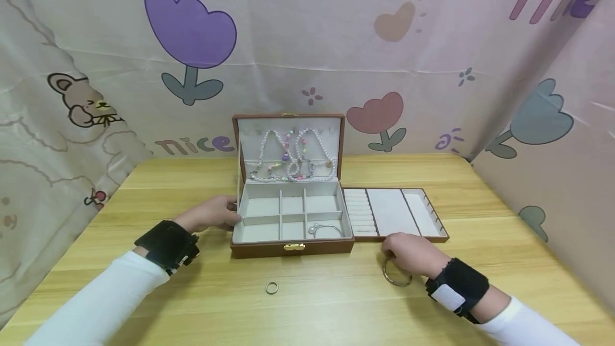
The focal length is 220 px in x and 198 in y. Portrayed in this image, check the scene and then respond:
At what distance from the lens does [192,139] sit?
0.606 meters

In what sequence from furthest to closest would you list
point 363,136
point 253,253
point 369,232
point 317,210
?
point 363,136 → point 317,210 → point 369,232 → point 253,253

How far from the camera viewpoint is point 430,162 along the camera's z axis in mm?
698

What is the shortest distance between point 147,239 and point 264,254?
0.199 meters

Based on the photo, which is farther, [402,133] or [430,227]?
[402,133]

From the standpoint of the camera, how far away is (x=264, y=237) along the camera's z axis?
469 millimetres

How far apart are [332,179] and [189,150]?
42.5 cm

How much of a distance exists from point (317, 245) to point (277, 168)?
21.4 centimetres

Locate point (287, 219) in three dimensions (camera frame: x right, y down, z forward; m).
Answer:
(-0.057, 0.116, 0.488)

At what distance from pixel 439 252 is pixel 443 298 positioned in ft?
0.247

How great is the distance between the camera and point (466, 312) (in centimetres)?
29.8

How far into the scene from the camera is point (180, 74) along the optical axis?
1.481 feet

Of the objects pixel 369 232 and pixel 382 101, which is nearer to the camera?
pixel 369 232

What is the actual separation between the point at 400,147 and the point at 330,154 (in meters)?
0.300

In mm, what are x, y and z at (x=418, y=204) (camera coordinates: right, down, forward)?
(255, 88, 543)

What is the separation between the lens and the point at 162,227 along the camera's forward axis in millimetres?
317

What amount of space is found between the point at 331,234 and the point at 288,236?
91mm

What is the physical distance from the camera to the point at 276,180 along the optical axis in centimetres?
52.5

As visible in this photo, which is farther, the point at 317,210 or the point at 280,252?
the point at 317,210

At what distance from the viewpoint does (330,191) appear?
1.828 ft

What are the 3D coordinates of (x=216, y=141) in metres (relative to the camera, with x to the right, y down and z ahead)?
(-0.272, -0.096, 0.623)

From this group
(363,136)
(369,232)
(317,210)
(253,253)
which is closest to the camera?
(253,253)

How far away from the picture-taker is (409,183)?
605mm
